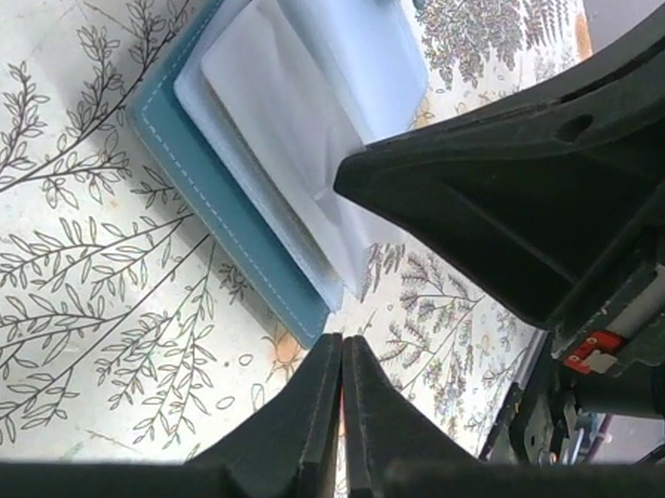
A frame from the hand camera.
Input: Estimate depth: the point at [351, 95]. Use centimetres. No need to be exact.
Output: Along the camera's viewing axis, the point at [351, 95] is 24 cm out.
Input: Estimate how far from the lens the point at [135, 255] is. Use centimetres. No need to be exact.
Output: Looking through the camera, the point at [135, 255] is about 18 cm away.
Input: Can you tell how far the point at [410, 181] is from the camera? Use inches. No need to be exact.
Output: The estimated depth of the point at [410, 181] from the camera is 7 in.
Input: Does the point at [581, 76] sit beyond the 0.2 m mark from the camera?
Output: No
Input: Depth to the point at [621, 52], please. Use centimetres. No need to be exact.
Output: Measured from the camera, the point at [621, 52] is 16 cm away.
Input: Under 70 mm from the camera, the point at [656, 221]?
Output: No
